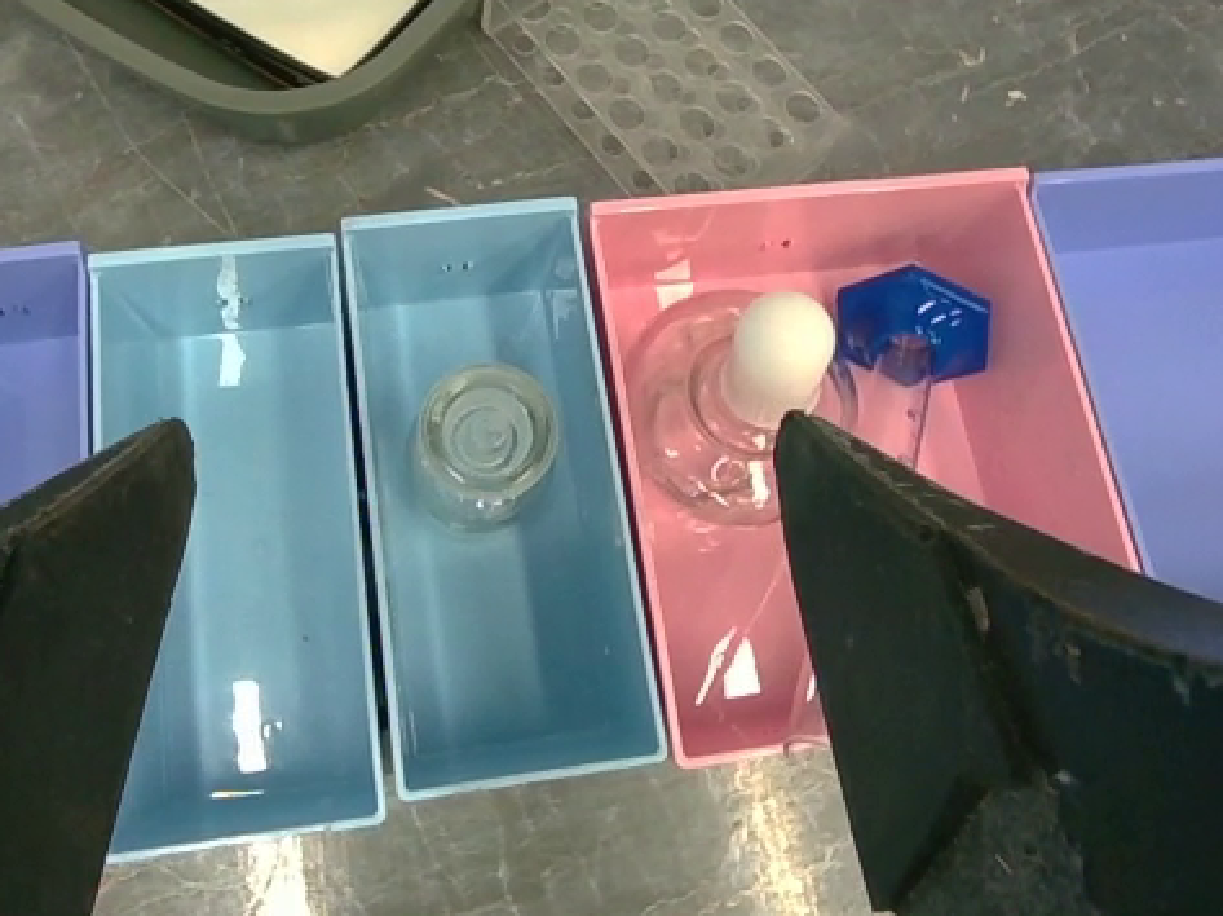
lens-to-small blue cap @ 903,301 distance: 34.9 cm.
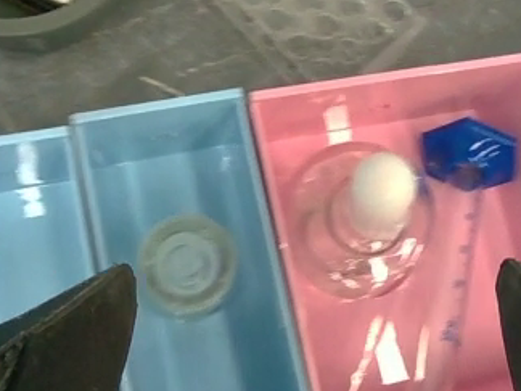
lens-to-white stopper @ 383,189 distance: 25.1 cm.
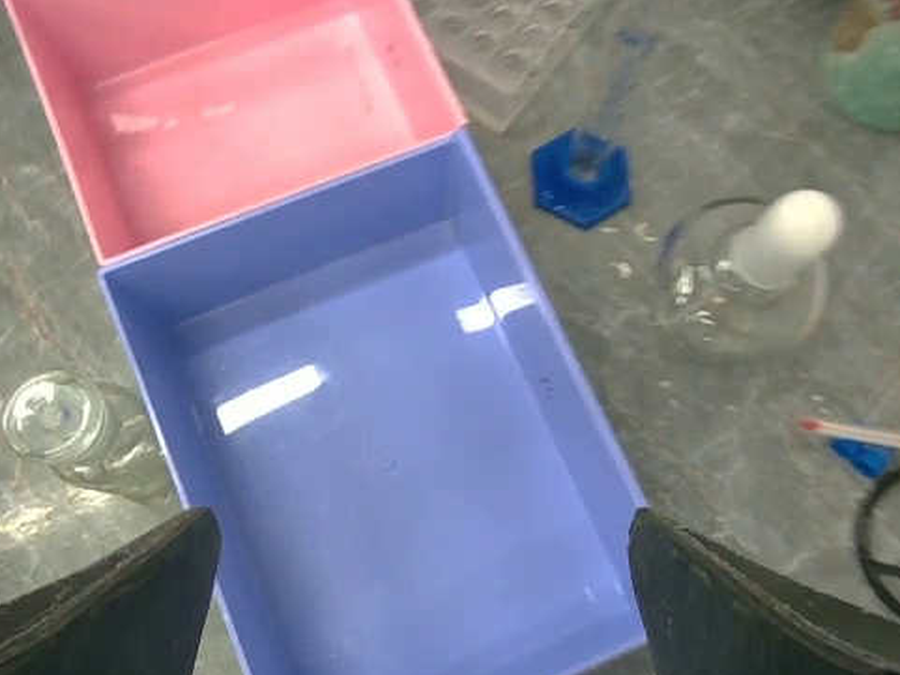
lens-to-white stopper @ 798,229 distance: 27.7 cm.
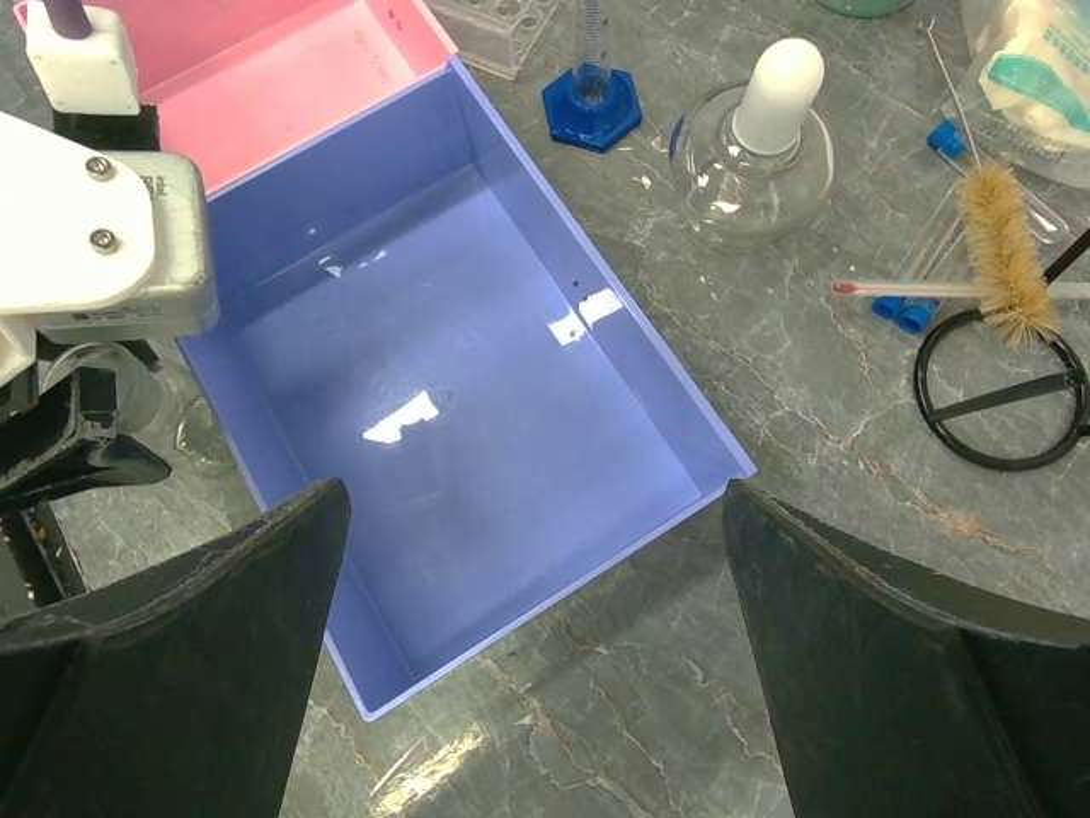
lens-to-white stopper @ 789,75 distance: 25.4 cm.
